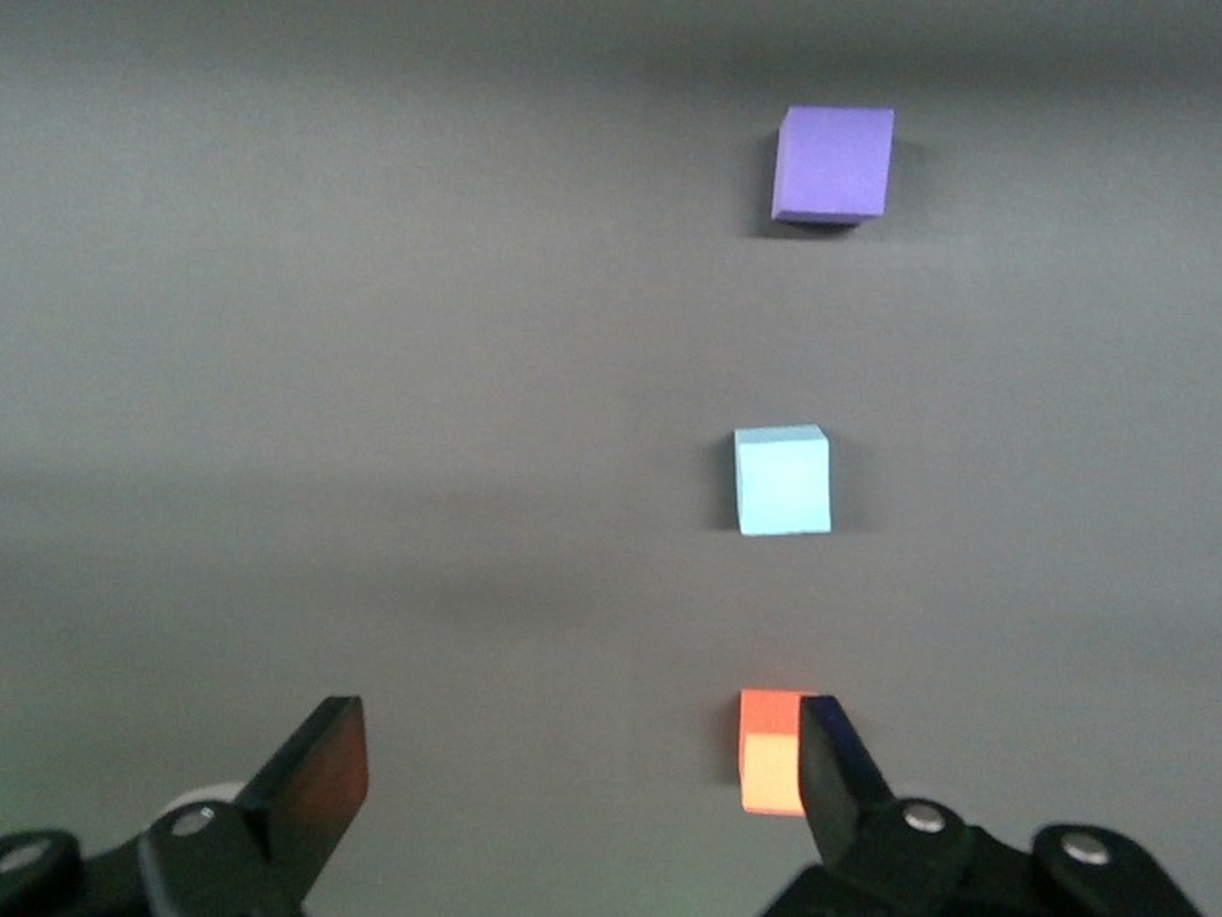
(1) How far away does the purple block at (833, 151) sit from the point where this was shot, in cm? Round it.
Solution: 44
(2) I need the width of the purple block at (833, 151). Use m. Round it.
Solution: 0.06
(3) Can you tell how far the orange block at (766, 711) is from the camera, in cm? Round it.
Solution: 55
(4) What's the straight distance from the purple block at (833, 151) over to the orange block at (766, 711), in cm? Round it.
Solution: 39
